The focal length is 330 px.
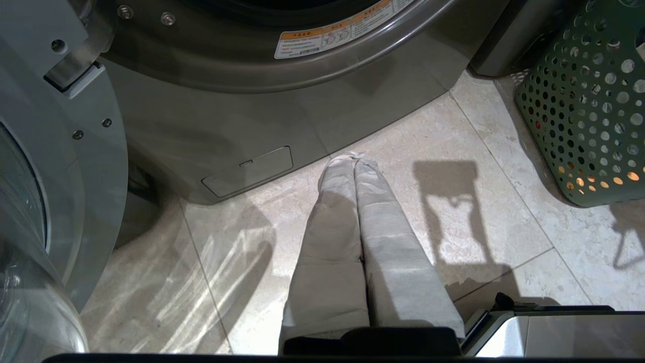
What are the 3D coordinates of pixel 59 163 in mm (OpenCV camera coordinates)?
(-193, -16, 243)

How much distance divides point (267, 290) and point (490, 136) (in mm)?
616

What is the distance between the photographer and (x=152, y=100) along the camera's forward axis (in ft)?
1.178

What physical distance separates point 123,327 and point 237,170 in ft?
1.275

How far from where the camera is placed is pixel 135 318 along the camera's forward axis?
648 mm

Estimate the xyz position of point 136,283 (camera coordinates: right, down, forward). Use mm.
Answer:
(-374, 198, 669)

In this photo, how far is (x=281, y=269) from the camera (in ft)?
2.229

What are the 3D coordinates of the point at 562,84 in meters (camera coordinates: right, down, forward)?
(0.473, -0.198, 0.634)

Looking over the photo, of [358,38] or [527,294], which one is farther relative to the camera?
[527,294]

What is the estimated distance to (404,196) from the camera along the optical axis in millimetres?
729

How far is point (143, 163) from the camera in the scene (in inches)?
18.87

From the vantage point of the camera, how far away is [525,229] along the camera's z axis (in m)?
0.706

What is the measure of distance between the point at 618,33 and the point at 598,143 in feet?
0.602

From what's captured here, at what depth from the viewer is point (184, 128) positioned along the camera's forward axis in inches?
16.89

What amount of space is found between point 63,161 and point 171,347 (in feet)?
1.695

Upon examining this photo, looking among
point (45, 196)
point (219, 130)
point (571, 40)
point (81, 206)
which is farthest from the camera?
point (571, 40)

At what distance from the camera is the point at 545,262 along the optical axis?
2.243 ft

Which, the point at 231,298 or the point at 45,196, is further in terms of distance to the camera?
the point at 231,298

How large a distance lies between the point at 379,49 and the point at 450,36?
0.159 m

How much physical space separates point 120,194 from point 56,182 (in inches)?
2.95

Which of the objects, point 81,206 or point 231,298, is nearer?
point 81,206

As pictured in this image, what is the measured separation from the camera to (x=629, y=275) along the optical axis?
0.677 m

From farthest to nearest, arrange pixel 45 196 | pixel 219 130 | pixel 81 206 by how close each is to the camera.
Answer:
pixel 219 130 → pixel 81 206 → pixel 45 196
